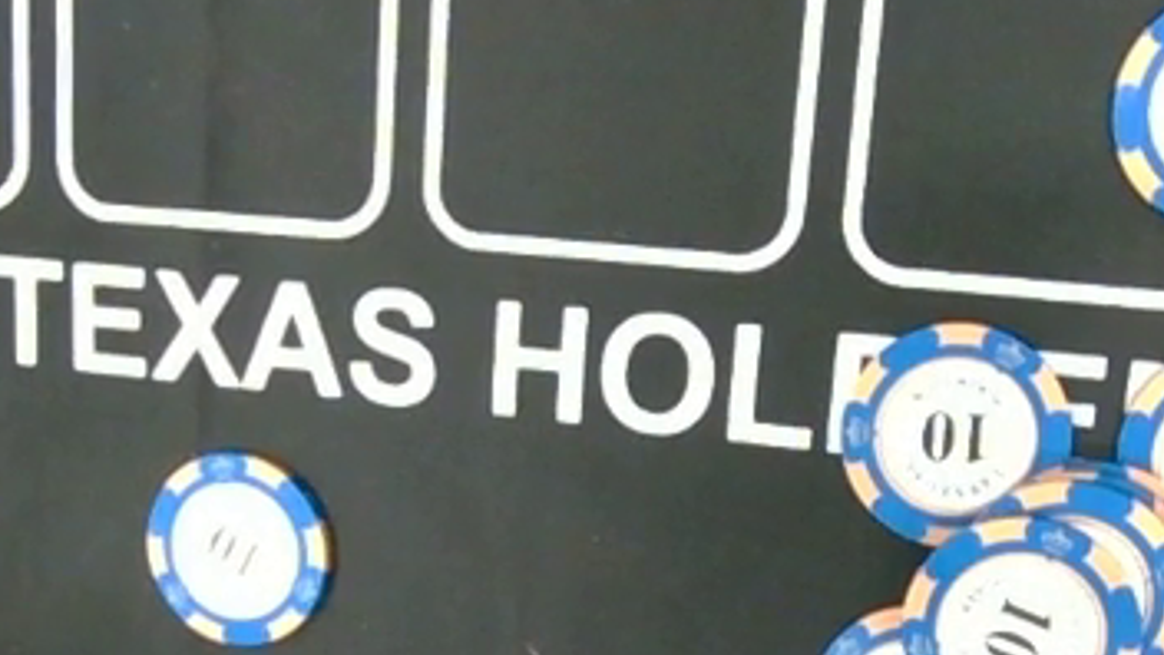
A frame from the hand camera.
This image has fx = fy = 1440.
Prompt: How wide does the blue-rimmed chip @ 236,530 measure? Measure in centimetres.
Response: 4.1 centimetres

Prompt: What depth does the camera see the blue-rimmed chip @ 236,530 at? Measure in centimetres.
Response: 29.1 centimetres

